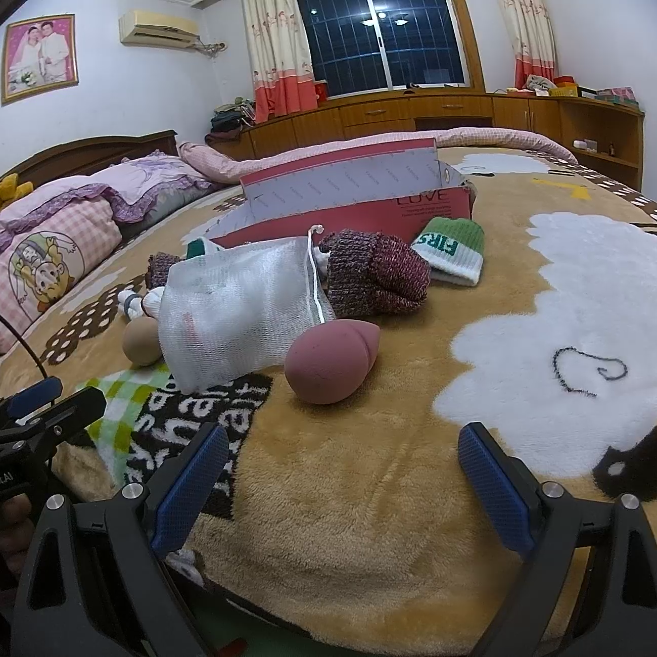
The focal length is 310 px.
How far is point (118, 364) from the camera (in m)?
0.23
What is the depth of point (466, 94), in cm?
157.6
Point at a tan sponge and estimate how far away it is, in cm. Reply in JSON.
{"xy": [141, 340], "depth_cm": 20.1}
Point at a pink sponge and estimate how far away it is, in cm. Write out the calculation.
Pixel: (329, 361)
Edge pixels: (285, 357), (373, 366)
Span in the image = √((373 − 285)² + (366 − 357)²) = 88 px
Actual span ≈ 4.3 cm
Depth = focal length × actual span / span in the image = 310 × 4.3 / 88 = 15.1 cm
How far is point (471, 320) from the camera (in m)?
0.17
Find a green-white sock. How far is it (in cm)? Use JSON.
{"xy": [455, 249], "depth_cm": 20.3}
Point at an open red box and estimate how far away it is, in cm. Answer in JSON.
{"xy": [370, 201], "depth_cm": 23.7}
